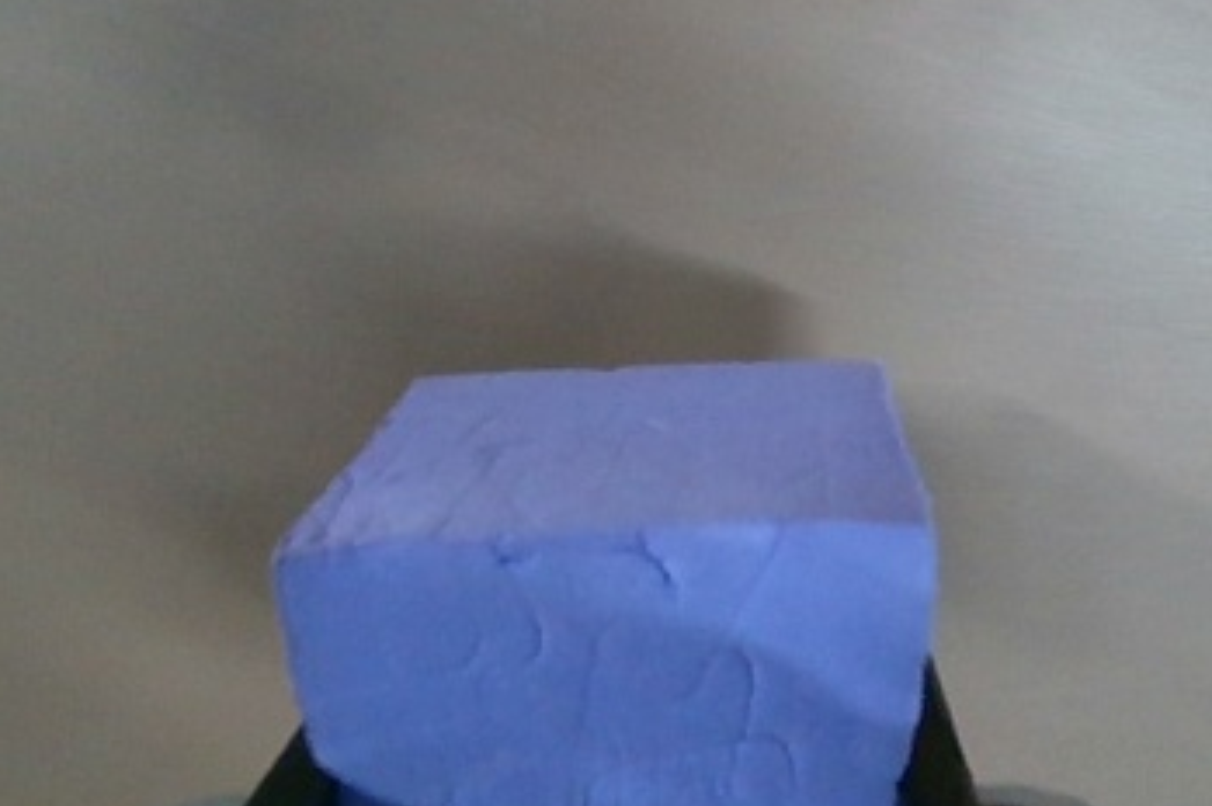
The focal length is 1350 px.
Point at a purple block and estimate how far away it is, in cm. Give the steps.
Pixel: (606, 613)
Endpoints: (308, 716), (919, 697)
Size in pixels = √((919 - 308)² + (716 - 697)²) = 611 px
Actual size ≈ 5.9 cm
Depth = focal length · actual size / size in pixels = 1350 · 5.9 / 611 = 13.0 cm
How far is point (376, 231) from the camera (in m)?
0.21
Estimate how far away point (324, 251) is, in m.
0.21
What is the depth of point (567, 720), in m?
0.13
